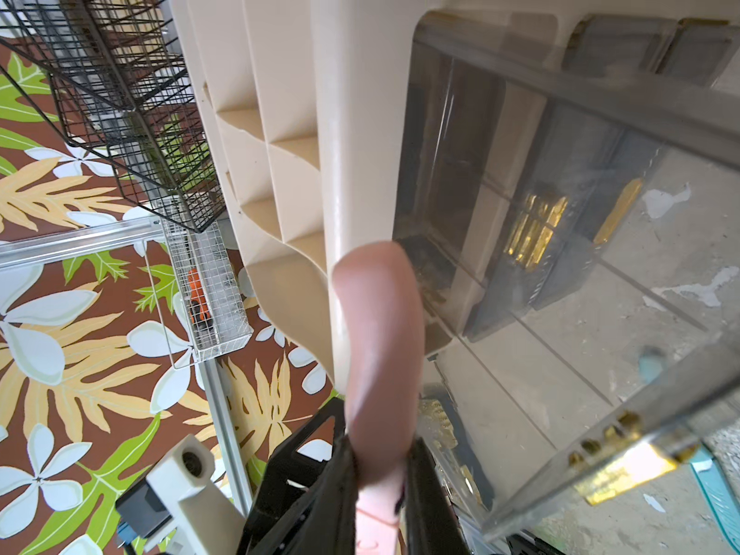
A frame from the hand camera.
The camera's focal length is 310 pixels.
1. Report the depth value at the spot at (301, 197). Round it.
roughly 17 cm
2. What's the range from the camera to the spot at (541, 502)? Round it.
roughly 13 cm
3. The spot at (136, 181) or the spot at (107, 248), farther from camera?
the spot at (107, 248)
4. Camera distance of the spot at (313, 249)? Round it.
roughly 18 cm
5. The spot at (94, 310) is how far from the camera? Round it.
roughly 63 cm
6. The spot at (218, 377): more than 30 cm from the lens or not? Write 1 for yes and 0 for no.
1
